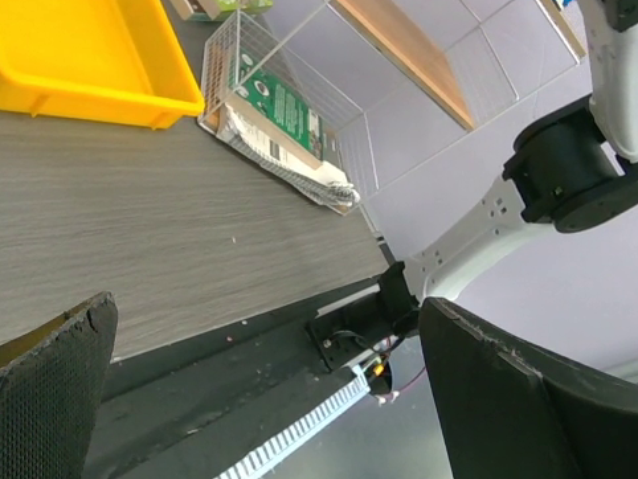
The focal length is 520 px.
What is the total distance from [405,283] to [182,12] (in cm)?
54.1

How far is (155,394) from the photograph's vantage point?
463 millimetres

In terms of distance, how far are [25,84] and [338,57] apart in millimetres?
725

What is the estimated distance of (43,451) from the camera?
0.308 feet

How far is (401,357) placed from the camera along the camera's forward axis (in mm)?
811

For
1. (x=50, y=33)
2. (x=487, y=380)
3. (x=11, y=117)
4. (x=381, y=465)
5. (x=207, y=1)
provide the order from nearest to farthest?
(x=487, y=380) < (x=11, y=117) < (x=50, y=33) < (x=381, y=465) < (x=207, y=1)

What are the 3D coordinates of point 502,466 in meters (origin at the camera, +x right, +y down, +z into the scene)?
(0.034, 0.042, 0.098)

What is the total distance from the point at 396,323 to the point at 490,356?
0.578 m

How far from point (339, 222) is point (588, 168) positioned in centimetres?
47.0

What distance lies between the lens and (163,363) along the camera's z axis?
0.489 metres

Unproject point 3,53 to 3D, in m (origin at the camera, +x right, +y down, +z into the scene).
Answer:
(-0.278, -0.164, 0.435)

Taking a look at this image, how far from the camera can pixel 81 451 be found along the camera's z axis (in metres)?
0.114

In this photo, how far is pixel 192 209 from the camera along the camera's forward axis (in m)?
0.616

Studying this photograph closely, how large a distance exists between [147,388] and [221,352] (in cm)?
10.4

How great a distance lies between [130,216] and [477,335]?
0.490 m

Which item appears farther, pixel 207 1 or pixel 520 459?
pixel 207 1

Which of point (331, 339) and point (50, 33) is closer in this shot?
point (50, 33)

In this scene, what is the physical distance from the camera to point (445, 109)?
0.717 m

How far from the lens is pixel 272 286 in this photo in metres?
0.661

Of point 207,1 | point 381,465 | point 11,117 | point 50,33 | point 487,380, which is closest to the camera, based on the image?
point 487,380

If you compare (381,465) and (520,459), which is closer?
(520,459)

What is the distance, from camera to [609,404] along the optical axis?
70 millimetres

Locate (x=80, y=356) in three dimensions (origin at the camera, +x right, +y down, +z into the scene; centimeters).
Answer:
(-5.4, 2.6, 11.3)
